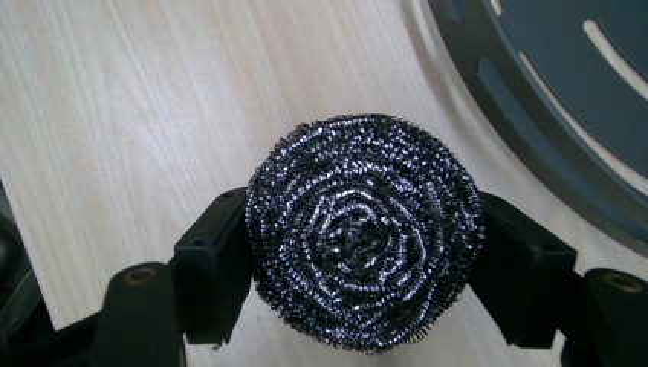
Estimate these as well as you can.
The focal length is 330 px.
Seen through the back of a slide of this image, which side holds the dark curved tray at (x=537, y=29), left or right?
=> left
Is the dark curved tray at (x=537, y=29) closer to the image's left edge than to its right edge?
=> no
